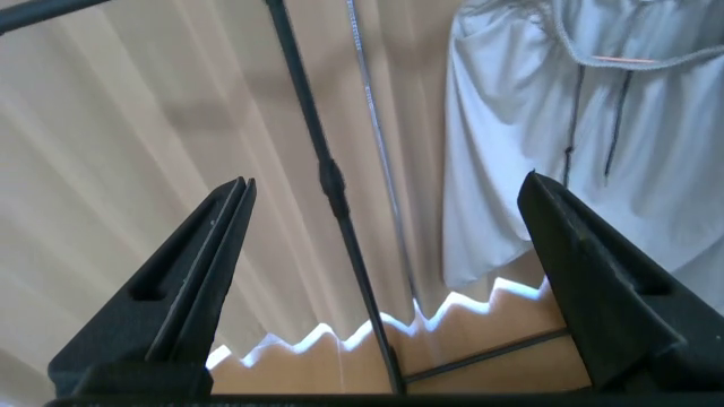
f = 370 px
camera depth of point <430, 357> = 1152 mm
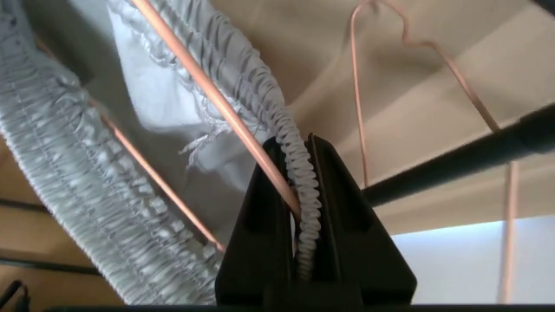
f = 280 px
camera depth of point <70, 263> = 863 mm
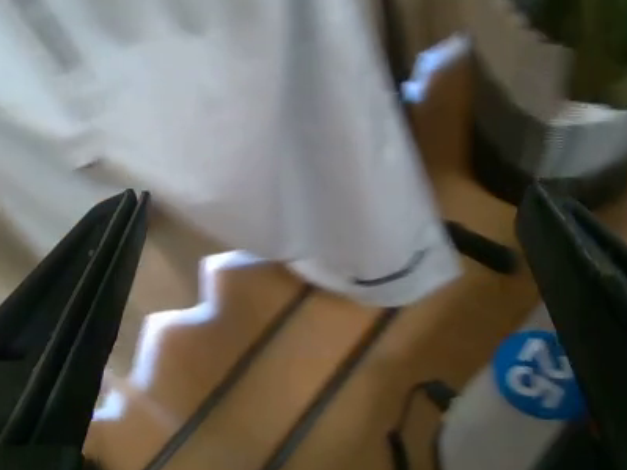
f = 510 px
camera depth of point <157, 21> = 366 mm
